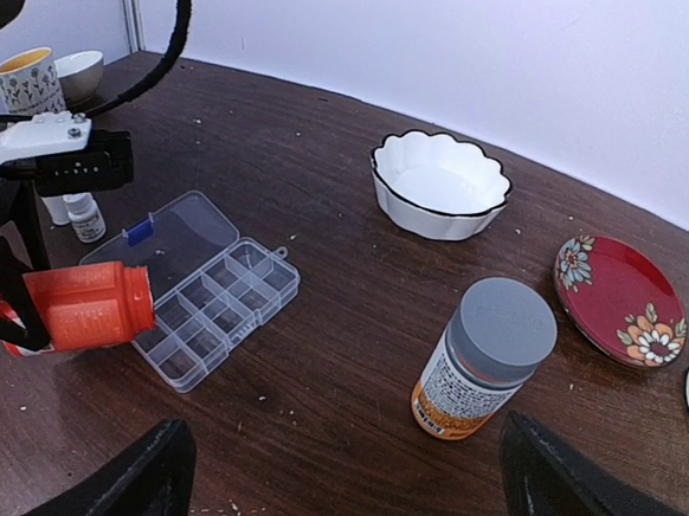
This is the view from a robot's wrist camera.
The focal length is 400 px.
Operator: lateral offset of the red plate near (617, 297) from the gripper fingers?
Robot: Maybe 262 mm to the right.
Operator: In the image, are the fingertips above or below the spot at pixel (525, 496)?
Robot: The fingertips appear above the spot at pixel (525, 496) in the image.
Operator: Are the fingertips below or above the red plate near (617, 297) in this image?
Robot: In the image, the fingertips are below the red plate near (617, 297).
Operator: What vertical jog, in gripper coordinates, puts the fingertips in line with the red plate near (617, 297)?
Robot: Move 100 mm down.
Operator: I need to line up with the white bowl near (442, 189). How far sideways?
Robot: Estimate: 104 mm to the right.
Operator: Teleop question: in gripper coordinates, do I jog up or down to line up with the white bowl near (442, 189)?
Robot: Shift down.
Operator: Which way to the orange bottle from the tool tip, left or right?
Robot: Left, as far as I can tell.
